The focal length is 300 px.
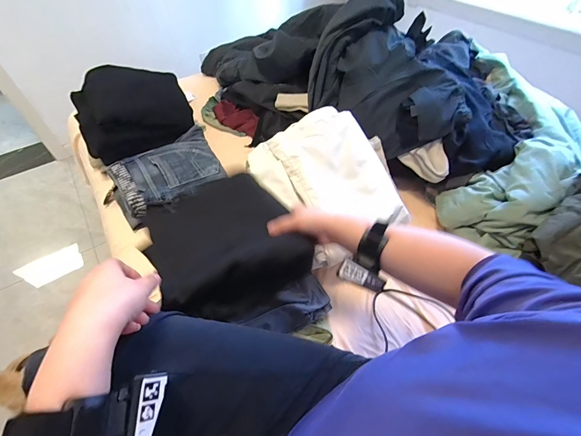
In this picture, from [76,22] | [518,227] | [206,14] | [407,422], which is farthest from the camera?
[206,14]

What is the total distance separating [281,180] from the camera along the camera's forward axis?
68.5cm

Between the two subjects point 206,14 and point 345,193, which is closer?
point 345,193

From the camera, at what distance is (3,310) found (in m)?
1.161

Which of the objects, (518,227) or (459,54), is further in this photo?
(459,54)

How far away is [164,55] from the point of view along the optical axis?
214.2 cm

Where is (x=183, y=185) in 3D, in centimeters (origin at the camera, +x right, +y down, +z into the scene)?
(-31.1, -9.4, 85.4)

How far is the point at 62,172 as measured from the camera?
1773 mm

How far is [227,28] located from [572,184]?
232.0 cm

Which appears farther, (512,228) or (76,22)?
(76,22)

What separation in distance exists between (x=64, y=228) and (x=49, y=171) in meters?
0.550

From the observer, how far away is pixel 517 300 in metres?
0.281

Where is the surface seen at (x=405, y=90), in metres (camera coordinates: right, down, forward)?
(0.311, -0.346, 0.802)

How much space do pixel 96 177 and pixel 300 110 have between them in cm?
72.8

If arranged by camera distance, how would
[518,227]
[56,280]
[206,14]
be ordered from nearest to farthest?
1. [518,227]
2. [56,280]
3. [206,14]

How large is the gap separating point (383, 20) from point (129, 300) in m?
0.986

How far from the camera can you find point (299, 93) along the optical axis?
1007 mm

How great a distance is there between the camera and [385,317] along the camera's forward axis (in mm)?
665

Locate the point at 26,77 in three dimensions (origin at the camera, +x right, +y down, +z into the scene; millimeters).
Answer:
(-1431, -763, 1599)

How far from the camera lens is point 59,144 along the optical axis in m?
1.834

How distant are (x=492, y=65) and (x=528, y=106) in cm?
22.6

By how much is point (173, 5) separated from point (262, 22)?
24.29 inches

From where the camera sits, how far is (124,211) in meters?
0.855
